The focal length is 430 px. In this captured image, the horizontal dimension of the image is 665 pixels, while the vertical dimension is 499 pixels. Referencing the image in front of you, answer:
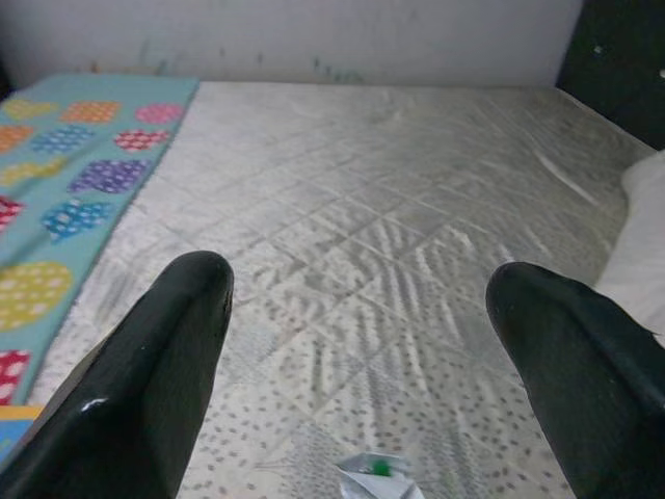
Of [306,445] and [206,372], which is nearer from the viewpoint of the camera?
[206,372]

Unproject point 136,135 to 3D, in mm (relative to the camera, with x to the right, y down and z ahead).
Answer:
(-484, -281, 1020)

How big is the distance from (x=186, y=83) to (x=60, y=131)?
1.410 feet

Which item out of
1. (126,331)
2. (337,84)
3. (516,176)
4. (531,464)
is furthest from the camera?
(337,84)

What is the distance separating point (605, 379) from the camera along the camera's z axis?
2.56 inches

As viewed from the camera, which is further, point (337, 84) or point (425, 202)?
point (337, 84)

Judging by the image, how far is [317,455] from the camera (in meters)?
0.450

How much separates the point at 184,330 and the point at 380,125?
1.157m

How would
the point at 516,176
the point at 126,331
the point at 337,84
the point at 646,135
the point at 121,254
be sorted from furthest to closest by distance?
the point at 337,84
the point at 646,135
the point at 516,176
the point at 121,254
the point at 126,331

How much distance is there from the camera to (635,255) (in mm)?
596

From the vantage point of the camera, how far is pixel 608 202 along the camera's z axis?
0.910 metres

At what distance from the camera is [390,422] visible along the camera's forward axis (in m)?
0.482

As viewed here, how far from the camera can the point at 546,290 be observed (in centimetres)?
8.3

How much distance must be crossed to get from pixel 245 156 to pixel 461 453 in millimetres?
763

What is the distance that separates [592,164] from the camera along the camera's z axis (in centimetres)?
104.5

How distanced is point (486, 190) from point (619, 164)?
420 mm

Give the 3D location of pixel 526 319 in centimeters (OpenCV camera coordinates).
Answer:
(4.0, 1.4, 8.8)

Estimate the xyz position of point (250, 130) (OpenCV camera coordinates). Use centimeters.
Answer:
(-21.9, -31.2, 108.6)

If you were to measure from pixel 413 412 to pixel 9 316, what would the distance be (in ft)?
1.811

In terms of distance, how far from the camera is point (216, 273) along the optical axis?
0.305 ft

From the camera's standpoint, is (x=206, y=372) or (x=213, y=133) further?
(x=213, y=133)

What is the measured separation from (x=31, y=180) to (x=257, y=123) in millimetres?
528

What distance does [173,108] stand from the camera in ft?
3.808
